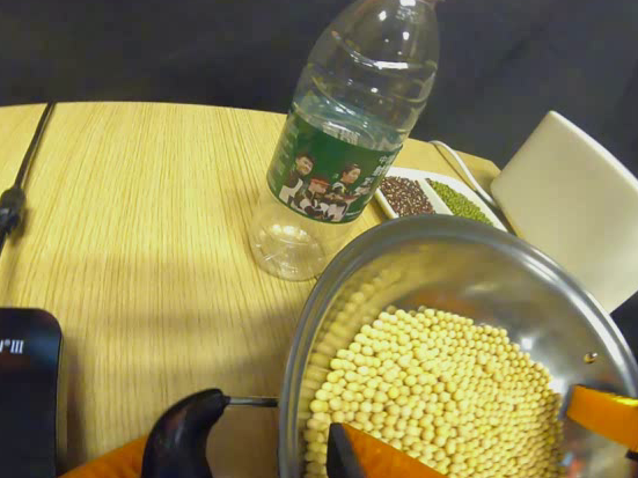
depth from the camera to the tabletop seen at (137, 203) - 10 inches
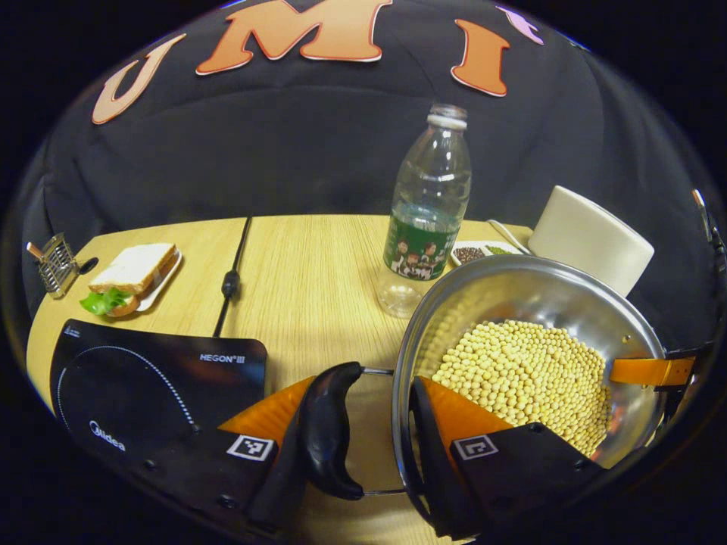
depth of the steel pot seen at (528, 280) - 8 inches
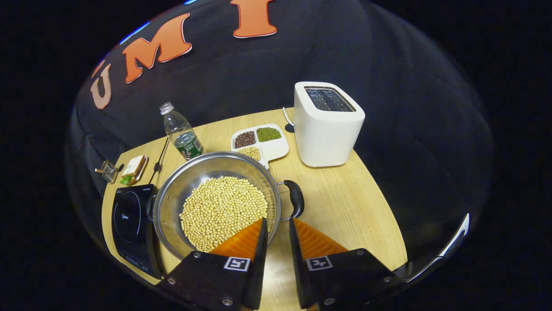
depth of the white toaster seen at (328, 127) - 9 inches
